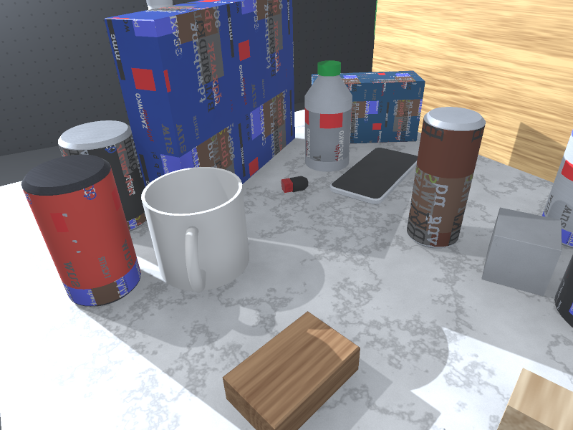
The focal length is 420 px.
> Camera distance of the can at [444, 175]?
Approx. 38.0 centimetres.
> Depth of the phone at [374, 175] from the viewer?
Approx. 55.0 centimetres.
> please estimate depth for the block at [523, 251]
Approx. 35.4 centimetres.
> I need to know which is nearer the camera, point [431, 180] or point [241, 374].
Point [241, 374].
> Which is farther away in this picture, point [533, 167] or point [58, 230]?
Point [533, 167].
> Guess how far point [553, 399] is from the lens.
Approx. 24.9 centimetres.
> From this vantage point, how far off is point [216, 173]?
Approx. 41.4 centimetres.
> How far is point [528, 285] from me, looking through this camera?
Approx. 36.7 centimetres.
